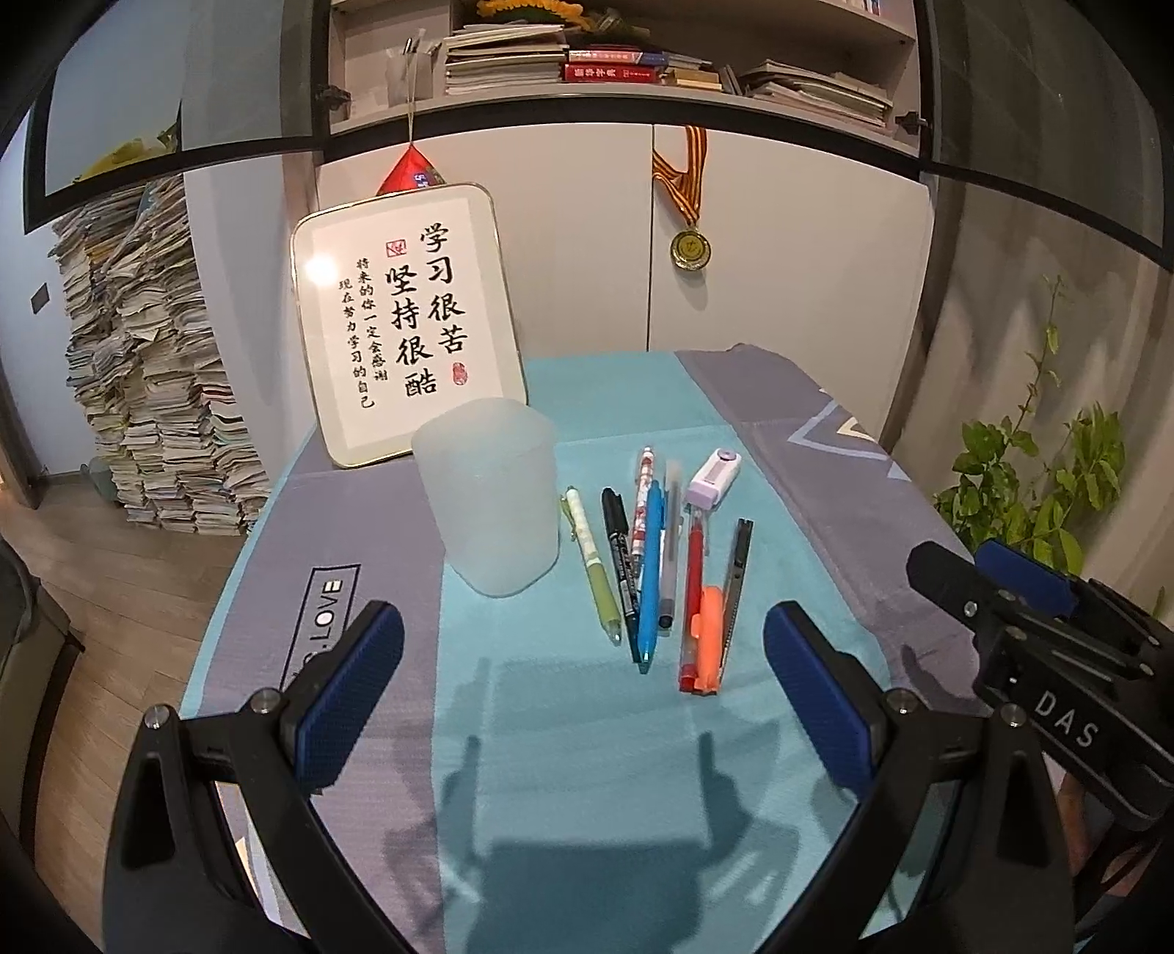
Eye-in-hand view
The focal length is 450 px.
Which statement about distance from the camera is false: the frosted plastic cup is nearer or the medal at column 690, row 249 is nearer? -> the medal is nearer
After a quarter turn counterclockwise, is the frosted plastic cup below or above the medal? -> below
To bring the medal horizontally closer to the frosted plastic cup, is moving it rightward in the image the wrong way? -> yes
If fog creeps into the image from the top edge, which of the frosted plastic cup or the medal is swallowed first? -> the medal
